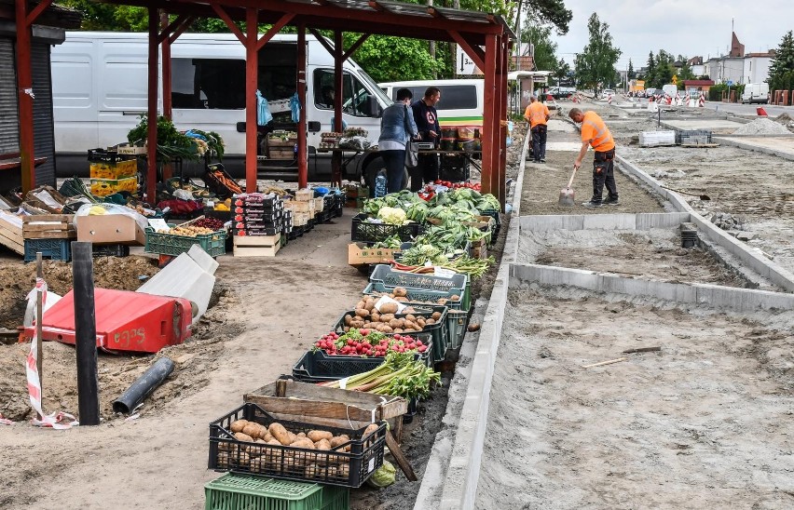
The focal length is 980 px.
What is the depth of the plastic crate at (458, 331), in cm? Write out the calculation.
Opposite edges: (454, 309), (454, 349)
True size: about 31.7 cm
Size in the image = 349 - 309 = 40 px
Distance from the camera = focal length * true size / size in the image = 980 * 31.7 / 40 = 776.6 cm
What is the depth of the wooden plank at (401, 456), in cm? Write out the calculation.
Opposite edges: (386, 431), (414, 481)
True size: about 30.4 cm
Size in the image = sqrt((414 - 386)^2 + (481 - 431)^2) = 57 px
Distance from the camera = focal length * true size / size in the image = 980 * 30.4 / 57 = 522.7 cm
